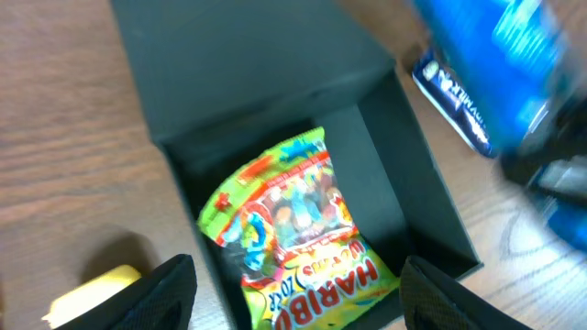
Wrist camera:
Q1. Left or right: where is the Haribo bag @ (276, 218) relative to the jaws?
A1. left

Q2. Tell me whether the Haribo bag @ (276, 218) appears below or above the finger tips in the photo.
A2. above

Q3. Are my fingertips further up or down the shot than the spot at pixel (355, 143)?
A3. down

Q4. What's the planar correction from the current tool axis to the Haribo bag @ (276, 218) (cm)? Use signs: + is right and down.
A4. [-1.6, 8.2]

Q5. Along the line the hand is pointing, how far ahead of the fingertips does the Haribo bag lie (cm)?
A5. 13.9

